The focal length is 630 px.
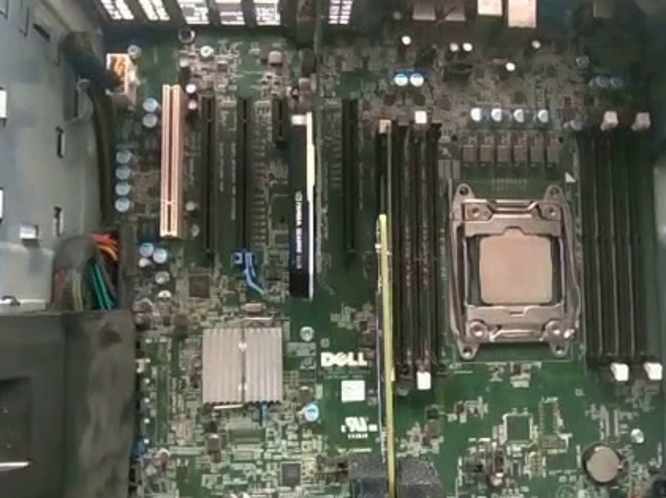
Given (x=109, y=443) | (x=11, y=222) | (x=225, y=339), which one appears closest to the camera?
(x=11, y=222)

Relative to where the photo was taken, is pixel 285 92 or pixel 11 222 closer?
pixel 11 222

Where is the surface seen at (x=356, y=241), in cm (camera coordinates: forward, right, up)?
(36.5, 1.4, 0.5)

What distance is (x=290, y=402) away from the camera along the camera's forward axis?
35.9 centimetres

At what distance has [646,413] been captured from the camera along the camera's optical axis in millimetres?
369

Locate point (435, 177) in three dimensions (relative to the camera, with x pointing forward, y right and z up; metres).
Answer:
(0.367, 0.060, 0.042)

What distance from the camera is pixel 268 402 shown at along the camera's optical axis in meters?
0.356

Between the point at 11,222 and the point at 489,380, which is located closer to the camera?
the point at 11,222

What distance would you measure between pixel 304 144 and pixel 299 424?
0.161 m

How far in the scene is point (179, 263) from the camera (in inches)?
14.20

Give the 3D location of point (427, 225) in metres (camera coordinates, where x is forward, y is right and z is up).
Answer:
(0.367, 0.056, 0.014)

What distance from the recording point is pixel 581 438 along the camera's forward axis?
0.365 meters

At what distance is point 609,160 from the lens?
14.86 inches

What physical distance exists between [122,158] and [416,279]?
180 mm

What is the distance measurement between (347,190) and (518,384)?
0.152 metres

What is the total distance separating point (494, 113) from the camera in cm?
36.9

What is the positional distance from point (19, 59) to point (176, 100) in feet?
0.333

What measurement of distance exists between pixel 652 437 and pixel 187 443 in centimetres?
27.3

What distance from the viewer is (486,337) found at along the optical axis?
0.362 m

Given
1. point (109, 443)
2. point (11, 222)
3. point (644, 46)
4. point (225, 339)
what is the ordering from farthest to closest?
1. point (644, 46)
2. point (225, 339)
3. point (109, 443)
4. point (11, 222)

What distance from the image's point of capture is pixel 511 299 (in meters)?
0.362

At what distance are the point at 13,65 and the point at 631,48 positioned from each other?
0.347m
